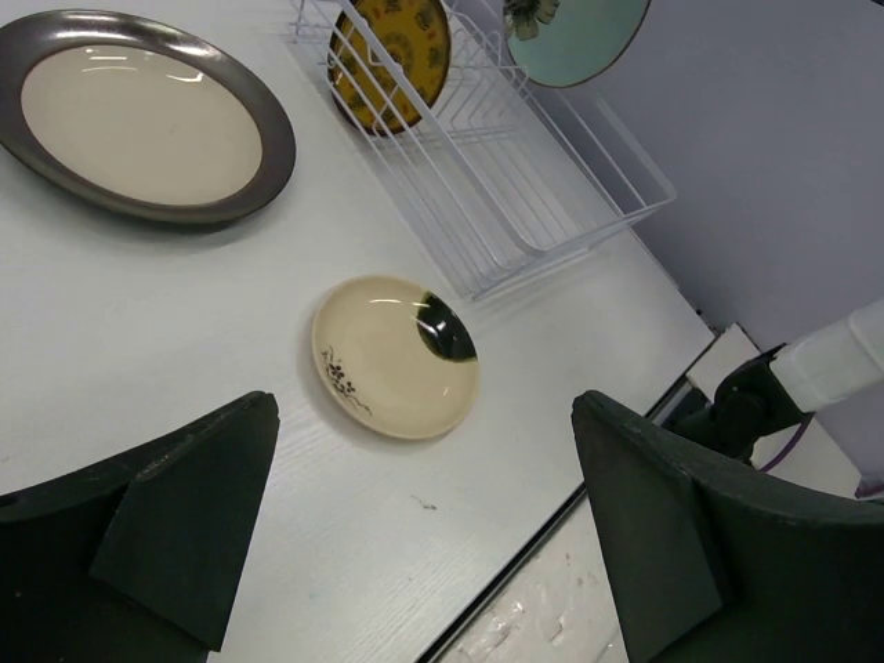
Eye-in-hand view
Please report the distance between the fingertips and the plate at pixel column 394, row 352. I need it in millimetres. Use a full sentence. Measured at the fingertips, my distance to the plate at pixel column 394, row 352 is 317 millimeters.
